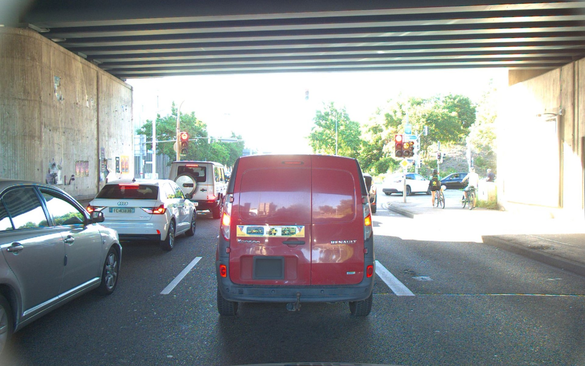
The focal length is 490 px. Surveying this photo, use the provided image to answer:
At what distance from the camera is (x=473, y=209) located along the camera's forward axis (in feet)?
65.6

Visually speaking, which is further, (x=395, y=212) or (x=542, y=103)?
(x=395, y=212)

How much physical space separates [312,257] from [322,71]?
14.5 meters

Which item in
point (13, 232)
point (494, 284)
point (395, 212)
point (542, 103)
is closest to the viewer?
point (13, 232)

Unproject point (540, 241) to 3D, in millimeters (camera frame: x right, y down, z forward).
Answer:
(5334, 1283, 10798)

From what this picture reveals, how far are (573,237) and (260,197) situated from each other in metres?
9.15

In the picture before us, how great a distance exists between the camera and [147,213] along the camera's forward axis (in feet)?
31.9

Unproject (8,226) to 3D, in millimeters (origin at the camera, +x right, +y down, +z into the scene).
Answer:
(-2734, 417, 4658)

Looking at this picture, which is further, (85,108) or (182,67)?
(182,67)

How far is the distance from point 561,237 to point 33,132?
12.9 metres

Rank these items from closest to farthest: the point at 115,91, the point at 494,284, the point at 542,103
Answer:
the point at 494,284, the point at 542,103, the point at 115,91

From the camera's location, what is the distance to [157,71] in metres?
18.6

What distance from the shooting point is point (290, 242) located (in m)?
5.03

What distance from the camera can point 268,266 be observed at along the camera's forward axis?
199 inches

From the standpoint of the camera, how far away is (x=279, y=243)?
504 centimetres

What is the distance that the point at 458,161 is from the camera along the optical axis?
225ft

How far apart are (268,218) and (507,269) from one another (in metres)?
5.35

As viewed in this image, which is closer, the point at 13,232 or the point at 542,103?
the point at 13,232

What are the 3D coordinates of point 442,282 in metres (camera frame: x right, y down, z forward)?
(2.19, 1.47, 7.43)

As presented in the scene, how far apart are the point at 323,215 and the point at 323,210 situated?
54 mm

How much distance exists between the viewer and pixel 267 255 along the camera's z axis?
5.04 metres

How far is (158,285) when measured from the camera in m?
6.91

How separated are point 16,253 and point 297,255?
2.52m
